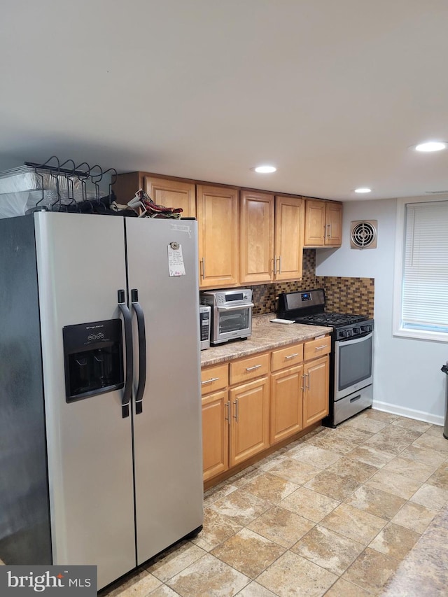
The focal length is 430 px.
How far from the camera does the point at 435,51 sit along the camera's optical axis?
114 cm

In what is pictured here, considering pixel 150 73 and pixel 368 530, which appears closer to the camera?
pixel 150 73

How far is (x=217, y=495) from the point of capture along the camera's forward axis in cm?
297

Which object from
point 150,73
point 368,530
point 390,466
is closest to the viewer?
point 150,73

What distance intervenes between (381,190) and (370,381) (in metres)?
1.99

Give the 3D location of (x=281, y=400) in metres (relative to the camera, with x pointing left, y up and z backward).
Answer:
(-0.47, -0.83, -3.53)

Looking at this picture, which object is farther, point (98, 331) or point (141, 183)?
point (141, 183)

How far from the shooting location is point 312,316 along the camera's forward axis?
4574 millimetres

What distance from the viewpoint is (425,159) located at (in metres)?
2.46

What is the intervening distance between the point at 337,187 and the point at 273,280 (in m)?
0.94

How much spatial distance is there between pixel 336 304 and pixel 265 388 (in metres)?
1.87

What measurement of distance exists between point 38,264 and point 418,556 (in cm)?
247

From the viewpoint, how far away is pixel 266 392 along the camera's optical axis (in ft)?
11.1

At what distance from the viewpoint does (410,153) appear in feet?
7.52

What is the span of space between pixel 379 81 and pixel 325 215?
3.13 meters

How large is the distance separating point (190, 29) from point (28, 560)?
2.34 meters

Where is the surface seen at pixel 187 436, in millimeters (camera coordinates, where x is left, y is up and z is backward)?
(199, -763, -2391)

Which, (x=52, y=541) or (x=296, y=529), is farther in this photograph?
(x=296, y=529)

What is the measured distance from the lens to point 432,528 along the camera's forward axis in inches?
103

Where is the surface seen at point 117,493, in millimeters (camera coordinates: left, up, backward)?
(510, -932, -2062)

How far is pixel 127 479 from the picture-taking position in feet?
6.88

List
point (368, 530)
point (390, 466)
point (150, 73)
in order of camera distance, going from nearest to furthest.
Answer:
point (150, 73), point (368, 530), point (390, 466)

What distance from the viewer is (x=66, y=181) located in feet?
6.91
